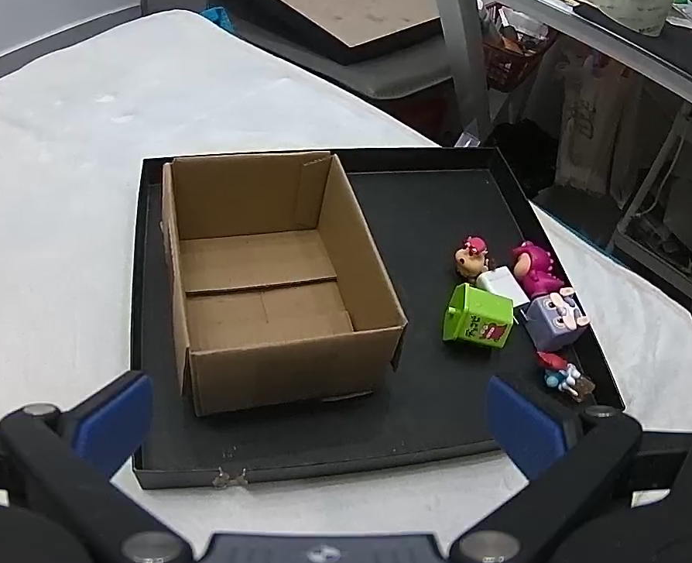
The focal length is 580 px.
(1) What's the distance to the empty open cardboard box @ (278, 279) from the camera position?
a: 234.2 cm
b: 110.3 cm
c: 51.9 cm
d: 497.4 cm
Solution: c
(2) Determine whether the black tray @ (405, 438) is positioned at a distance of less than 60 cm from the camera.
a: Yes
b: No
Solution: a
(3) Compute the depth of the green cube @ (477, 316) in camera coordinates.
a: 11.8 cm
b: 48.2 cm
c: 5.9 cm
d: 23.9 cm
Solution: b
(4) Calculate the distance from the grey-purple cube @ (556, 318) to the empty open cardboard box @ (278, 279).
a: 25.8 cm
b: 13.7 cm
Solution: a
(5) From this vantage point, how far off is the grey-purple cube @ (556, 318)?
a: 74.6 cm
b: 34.3 cm
c: 50.6 cm
Solution: c
(6) Which of these is closer to the viewer: pixel (505, 368) or pixel (339, 459)?
a: pixel (339, 459)
b: pixel (505, 368)
Solution: a
